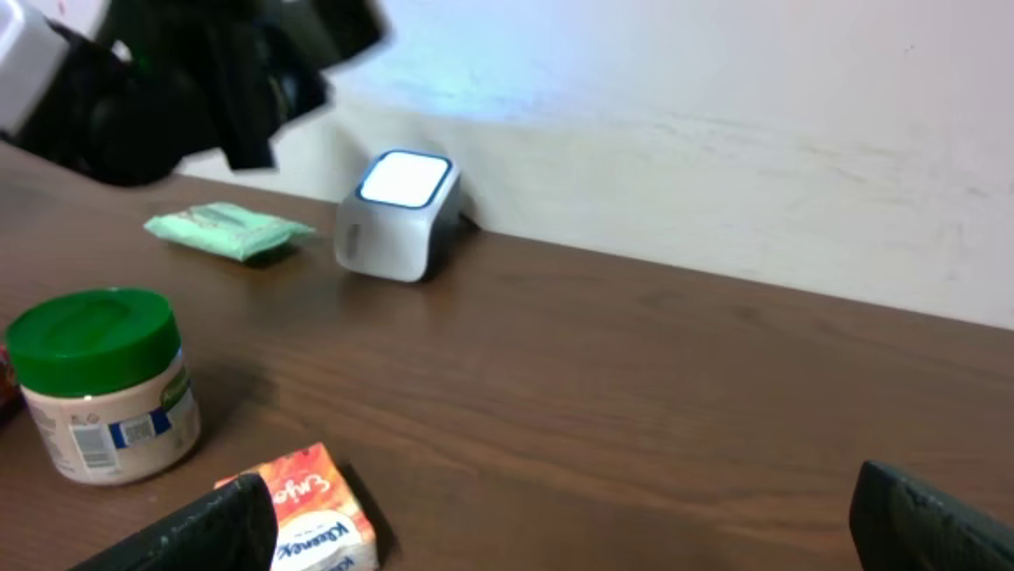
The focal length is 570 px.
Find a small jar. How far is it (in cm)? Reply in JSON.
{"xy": [95, 351], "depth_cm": 25.0}
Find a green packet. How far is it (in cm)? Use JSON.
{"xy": [219, 228], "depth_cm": 50.8}
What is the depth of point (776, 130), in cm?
53.1
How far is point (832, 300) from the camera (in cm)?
58.3
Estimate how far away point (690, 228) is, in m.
0.590
